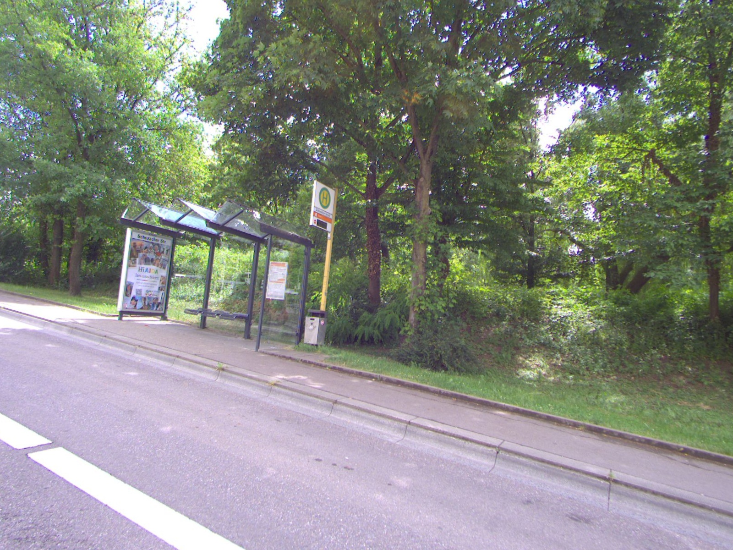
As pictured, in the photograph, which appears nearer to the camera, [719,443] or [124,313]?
[719,443]

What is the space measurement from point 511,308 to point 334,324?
5.57 m

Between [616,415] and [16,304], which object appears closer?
[616,415]

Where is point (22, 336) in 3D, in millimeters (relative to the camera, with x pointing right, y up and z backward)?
(-6007, -1032, -7561)

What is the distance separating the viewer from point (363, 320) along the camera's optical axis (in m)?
12.2

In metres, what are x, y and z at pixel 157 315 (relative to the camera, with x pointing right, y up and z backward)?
(-5.58, -1.03, -11.79)

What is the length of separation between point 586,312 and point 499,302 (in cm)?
235

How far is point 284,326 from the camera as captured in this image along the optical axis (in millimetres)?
12995

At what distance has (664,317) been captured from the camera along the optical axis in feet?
40.2

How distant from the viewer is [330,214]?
9.89 metres

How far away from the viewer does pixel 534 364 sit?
36.0 ft

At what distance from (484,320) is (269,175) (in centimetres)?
754

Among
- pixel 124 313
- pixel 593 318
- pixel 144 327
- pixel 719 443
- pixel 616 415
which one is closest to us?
pixel 719 443

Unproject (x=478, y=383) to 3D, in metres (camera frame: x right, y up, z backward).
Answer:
(2.07, -1.94, -8.46)

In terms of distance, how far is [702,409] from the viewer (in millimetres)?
8517

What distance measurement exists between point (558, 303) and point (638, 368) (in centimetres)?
280

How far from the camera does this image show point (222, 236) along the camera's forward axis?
11.6 meters

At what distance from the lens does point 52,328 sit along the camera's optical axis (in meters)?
8.74

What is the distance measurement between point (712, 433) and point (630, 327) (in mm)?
6724

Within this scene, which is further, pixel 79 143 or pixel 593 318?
pixel 79 143

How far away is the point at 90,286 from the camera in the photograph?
781 inches

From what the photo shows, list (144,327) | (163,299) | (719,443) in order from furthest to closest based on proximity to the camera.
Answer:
(163,299), (144,327), (719,443)

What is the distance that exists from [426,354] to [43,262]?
18.5 meters
